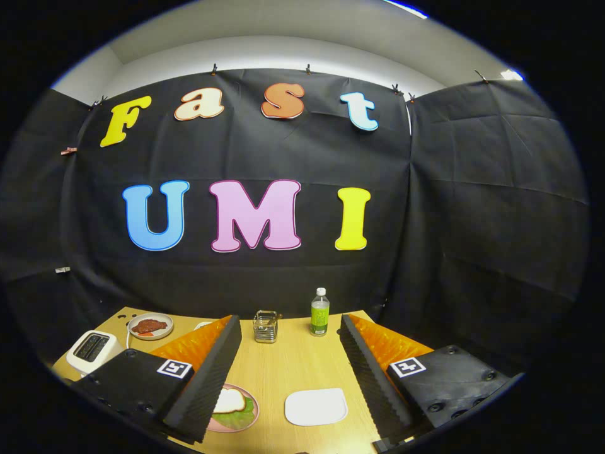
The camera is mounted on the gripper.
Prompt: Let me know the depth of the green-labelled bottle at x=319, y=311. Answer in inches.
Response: 25 in, roughly.

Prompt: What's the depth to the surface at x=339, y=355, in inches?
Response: Looks like 21 in.

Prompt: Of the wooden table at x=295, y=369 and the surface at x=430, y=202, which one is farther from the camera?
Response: Farther: the surface at x=430, y=202

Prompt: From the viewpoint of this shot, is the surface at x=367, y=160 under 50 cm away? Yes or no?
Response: no

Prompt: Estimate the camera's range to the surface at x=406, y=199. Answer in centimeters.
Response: Approximately 99 cm.

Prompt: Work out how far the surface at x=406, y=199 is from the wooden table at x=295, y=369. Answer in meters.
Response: Close to 1.00 m.

